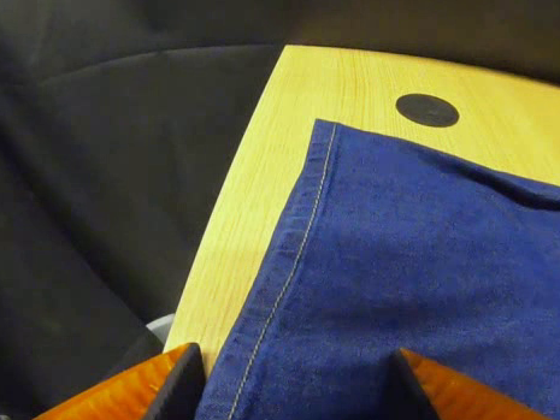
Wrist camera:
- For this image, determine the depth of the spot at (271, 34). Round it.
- 0.39 meters
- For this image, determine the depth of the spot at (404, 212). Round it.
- 0.20 meters
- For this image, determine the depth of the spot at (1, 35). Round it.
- 0.30 meters
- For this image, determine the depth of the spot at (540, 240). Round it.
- 0.18 meters
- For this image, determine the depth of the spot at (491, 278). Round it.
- 0.17 meters
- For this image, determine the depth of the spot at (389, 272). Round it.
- 0.17 meters
